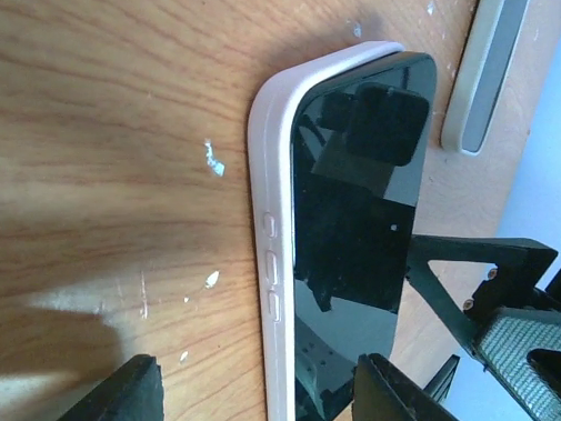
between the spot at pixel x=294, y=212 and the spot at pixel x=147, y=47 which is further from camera The spot at pixel x=294, y=212
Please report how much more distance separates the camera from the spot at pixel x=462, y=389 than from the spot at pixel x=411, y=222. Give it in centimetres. Approximately 54.3 cm
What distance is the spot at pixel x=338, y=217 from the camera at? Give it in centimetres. Approximately 12.9 cm
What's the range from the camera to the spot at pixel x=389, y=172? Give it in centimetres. Approximately 14.4 cm
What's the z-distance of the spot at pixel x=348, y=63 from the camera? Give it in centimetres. Approximately 11.6 cm
